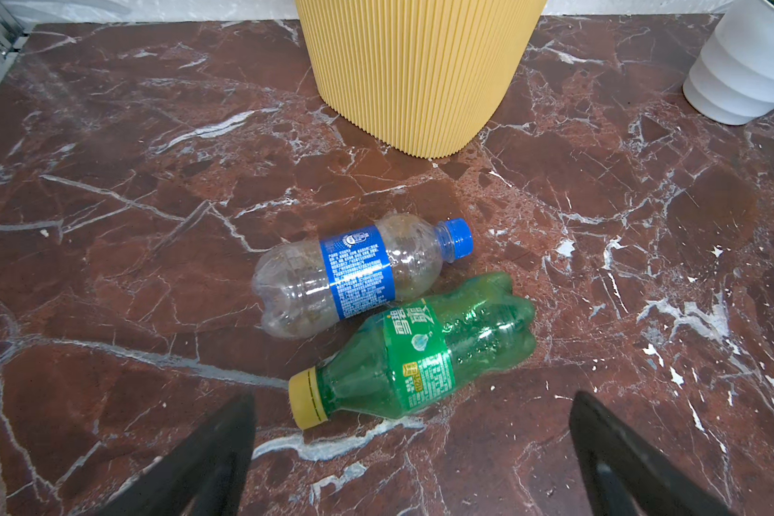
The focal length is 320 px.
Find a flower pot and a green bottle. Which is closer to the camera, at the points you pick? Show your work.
Flower pot: pixel (768, 56), depth ≈ 33.4 cm
Green bottle: pixel (421, 349), depth ≈ 18.5 cm
Compare the depths: 18.5 < 33.4
Closer to the camera: green bottle
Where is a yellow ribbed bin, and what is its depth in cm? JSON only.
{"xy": [418, 22], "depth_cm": 22.1}
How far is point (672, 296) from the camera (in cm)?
28.6
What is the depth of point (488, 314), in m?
0.199
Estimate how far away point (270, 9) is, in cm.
44.1
